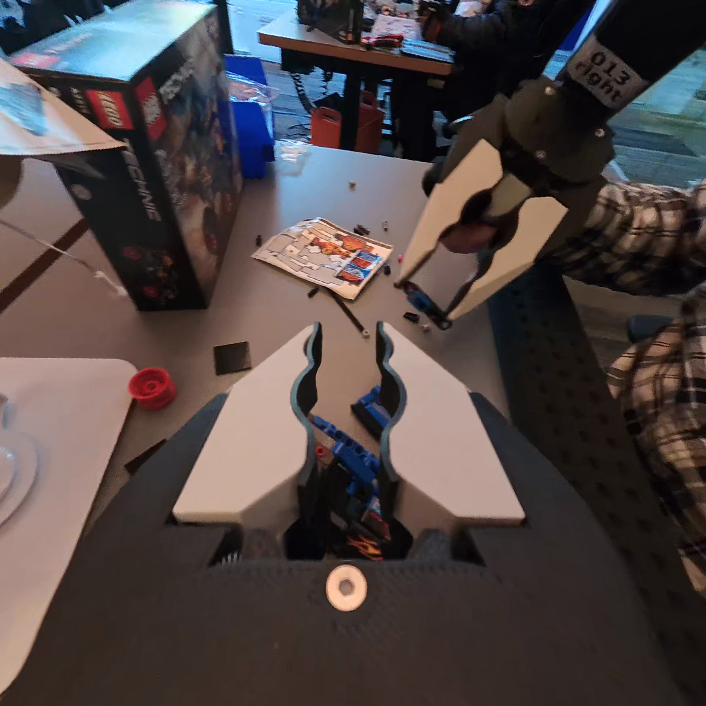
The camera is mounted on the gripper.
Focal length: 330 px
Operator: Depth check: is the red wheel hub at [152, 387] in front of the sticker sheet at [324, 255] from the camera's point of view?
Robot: yes
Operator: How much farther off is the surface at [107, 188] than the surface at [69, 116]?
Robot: 5.0 centimeters
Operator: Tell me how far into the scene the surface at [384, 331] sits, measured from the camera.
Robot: 12.6 centimeters
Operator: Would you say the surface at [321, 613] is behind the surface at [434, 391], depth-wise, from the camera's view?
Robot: no
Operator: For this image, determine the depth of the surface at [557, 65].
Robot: 360.8 centimeters
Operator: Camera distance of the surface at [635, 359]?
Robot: 35.8 centimeters
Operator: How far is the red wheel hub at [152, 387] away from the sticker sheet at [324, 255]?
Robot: 24.6 centimeters
